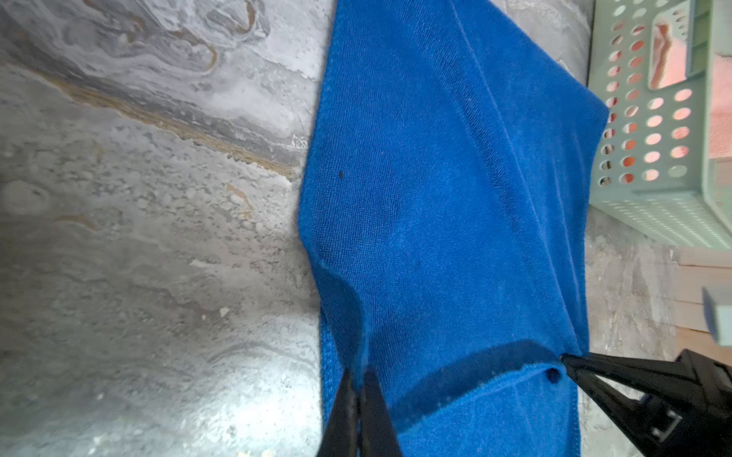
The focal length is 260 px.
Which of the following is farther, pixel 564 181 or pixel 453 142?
pixel 564 181

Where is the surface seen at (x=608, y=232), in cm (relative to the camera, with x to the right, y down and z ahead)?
(30.7, -0.4, 31.5)

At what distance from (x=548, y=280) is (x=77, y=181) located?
0.955 feet

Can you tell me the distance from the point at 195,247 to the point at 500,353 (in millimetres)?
202

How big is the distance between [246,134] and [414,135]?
0.091 metres

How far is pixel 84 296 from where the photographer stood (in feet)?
0.294

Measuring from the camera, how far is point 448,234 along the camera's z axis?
0.524 ft

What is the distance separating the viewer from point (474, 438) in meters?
0.177

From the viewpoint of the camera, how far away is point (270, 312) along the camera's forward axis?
120 mm

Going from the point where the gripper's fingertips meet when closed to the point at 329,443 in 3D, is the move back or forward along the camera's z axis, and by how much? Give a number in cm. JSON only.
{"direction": "back", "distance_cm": 3.2}

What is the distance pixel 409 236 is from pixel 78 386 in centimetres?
14.8

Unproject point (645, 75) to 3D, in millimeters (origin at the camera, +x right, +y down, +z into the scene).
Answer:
(261, -136, 233)

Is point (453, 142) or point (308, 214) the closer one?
point (308, 214)

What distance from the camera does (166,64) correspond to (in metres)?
0.099

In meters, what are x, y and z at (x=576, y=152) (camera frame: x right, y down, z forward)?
(0.209, -0.074, 0.246)

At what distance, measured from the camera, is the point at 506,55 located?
0.622 feet

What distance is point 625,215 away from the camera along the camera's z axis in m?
0.291

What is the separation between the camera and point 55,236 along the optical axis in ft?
0.282

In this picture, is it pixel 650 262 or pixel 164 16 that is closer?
pixel 164 16

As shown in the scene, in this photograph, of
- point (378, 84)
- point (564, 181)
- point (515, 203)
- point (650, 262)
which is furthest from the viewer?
point (650, 262)

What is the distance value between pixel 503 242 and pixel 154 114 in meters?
0.211

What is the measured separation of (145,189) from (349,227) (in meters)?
0.086

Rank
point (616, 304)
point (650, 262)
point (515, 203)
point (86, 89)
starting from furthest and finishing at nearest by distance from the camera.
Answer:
1. point (650, 262)
2. point (616, 304)
3. point (515, 203)
4. point (86, 89)

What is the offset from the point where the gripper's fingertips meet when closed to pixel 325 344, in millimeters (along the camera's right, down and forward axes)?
(-16, 2, 39)

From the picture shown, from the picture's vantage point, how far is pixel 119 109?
93 mm

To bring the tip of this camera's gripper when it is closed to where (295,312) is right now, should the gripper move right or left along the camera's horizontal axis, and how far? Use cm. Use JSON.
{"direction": "left", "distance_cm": 3.0}

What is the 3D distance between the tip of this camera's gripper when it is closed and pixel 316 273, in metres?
0.052
